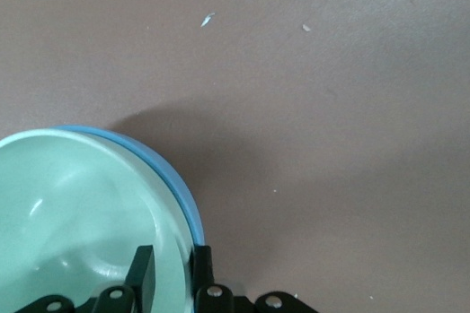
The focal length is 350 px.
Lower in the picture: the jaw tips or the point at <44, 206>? the jaw tips
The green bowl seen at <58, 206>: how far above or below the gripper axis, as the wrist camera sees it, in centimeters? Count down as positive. -1.4
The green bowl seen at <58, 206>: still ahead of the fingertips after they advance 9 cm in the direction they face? no
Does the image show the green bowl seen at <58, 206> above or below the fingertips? above
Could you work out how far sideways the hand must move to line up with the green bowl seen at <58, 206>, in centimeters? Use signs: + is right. -7.1
